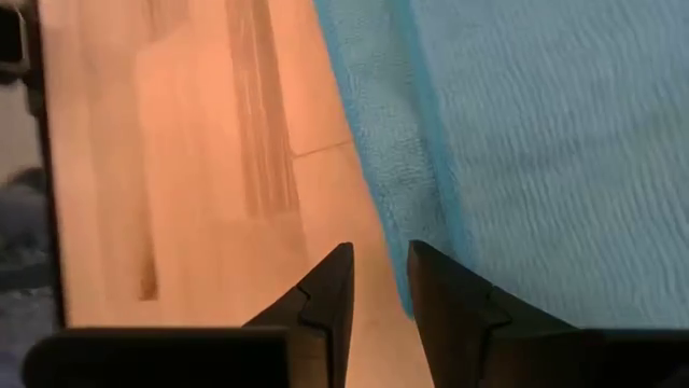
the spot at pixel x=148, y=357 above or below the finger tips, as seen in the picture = below
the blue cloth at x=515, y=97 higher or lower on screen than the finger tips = higher
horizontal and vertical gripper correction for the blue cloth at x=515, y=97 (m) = 0.04 right and 0.05 up
